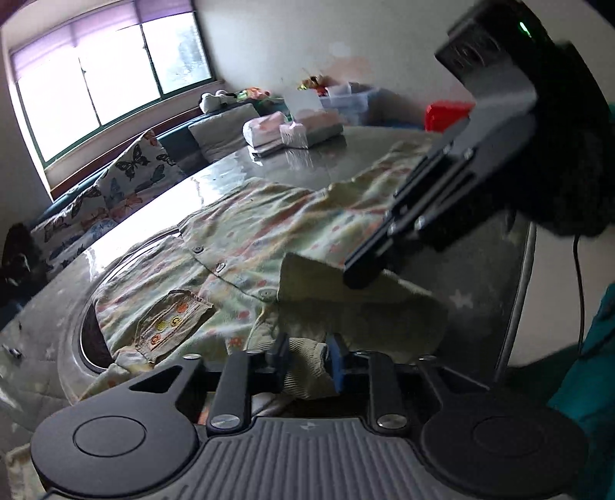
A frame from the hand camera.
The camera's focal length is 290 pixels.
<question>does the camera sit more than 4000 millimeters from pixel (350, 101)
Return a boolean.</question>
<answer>False</answer>
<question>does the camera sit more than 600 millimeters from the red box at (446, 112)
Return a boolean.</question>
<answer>True</answer>
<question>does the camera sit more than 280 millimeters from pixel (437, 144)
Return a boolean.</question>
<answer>False</answer>
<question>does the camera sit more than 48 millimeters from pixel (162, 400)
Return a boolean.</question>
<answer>True</answer>
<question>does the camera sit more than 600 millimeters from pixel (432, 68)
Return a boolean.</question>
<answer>True</answer>
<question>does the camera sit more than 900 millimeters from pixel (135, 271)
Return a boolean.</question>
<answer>False</answer>
